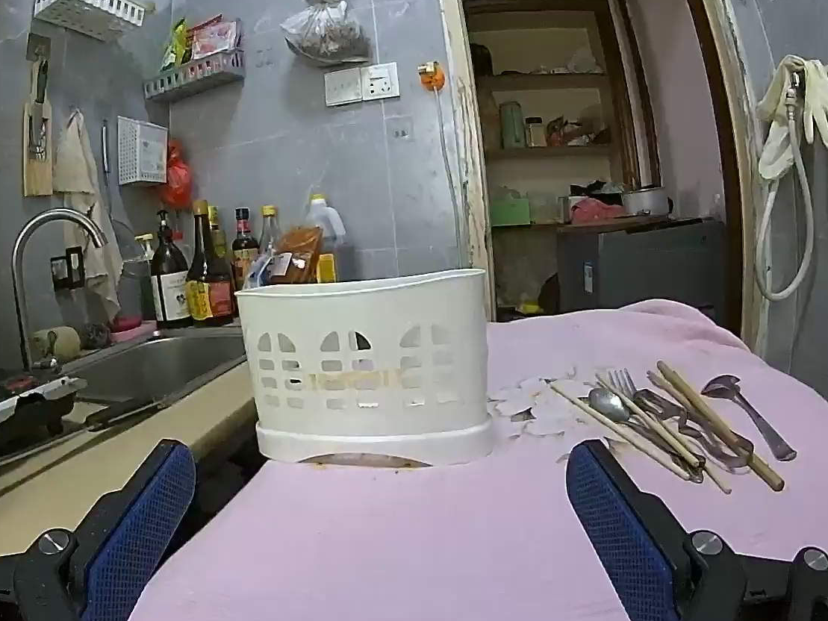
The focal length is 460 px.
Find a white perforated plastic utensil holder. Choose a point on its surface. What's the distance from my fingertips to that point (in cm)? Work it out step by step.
Where the fingertips would meet: at (374, 435), depth ≈ 13.1 cm
White perforated plastic utensil holder: at (366, 369), depth ≈ 30.6 cm
Ahead = object depth − fingertip depth = 30.6 − 13.1 = 17.5 cm
Right of the fingertips ≈ -0.6 cm
Down from the fingertips ≈ 0.1 cm
Straight-line distance = √(ahead² + right² + down²) = √(17.5² + (-0.6)² + 0.1²) = 17.5 cm
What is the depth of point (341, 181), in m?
1.01
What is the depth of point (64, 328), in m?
0.71
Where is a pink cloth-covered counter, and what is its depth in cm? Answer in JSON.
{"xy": [374, 596], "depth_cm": 18.2}
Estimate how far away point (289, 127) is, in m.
1.02
